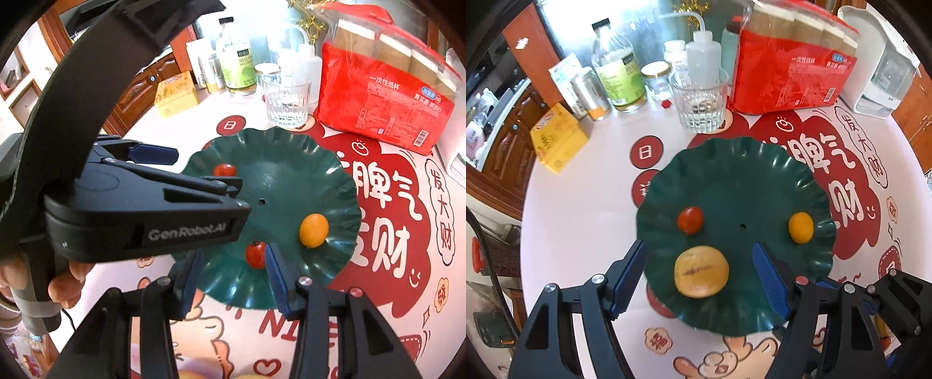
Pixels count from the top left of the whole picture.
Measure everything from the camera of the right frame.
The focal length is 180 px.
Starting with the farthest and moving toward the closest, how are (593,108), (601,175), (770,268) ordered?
(593,108) > (601,175) > (770,268)

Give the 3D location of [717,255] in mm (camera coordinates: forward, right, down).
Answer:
(158, 18, 53)

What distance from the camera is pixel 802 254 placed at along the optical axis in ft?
0.599

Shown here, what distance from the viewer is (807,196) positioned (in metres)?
0.201

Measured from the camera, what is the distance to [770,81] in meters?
0.204

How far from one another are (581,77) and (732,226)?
34.6 centimetres

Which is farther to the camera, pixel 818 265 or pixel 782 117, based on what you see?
pixel 782 117

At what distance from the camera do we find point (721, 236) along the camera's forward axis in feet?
0.656

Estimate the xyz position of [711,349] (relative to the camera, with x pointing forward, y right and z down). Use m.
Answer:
(0.156, 0.016, 0.179)

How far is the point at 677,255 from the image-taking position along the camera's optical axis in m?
0.192

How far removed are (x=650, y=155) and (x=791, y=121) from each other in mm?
253

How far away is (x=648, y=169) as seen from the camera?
249 millimetres

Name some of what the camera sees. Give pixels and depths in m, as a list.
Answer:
- melon (701, 271): 0.144 m
- plate (737, 163): 0.224 m
- tomato (689, 220): 0.190 m

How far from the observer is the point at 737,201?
0.703 ft

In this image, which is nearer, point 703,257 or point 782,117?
point 703,257

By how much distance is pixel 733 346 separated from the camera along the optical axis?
6.09 inches

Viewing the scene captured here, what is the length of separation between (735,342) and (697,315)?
6.6 centimetres

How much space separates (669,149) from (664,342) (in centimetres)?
26.6
